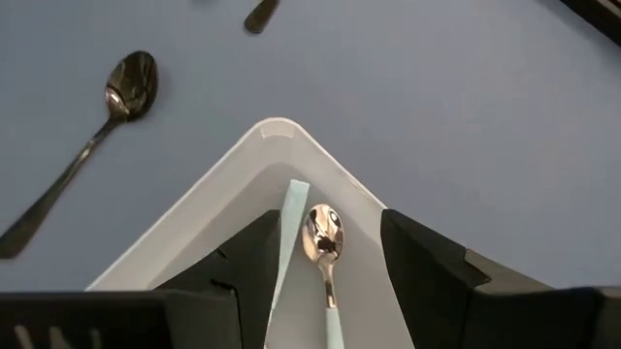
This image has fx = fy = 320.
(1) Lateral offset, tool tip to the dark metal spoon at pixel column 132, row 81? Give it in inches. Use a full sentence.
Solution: The lateral move that lines the hand up with the dark metal spoon at pixel column 132, row 81 is 5.5 in left.
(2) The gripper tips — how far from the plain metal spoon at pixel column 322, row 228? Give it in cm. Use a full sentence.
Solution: The gap between the jaw tips and the plain metal spoon at pixel column 322, row 228 is about 10.9 cm.
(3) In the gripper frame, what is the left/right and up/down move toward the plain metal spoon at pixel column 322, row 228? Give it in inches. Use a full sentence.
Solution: Aligning the claw with the plain metal spoon at pixel column 322, row 228 in the gripper's own frame takes 0.1 in left and 2.2 in down.
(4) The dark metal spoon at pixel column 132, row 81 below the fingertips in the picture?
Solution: No.
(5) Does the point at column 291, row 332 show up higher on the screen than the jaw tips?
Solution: No.
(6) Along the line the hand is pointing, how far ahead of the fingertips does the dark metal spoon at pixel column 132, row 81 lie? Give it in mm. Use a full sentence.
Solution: To be level with the dark metal spoon at pixel column 132, row 81, the gripper must still advance 142 mm.
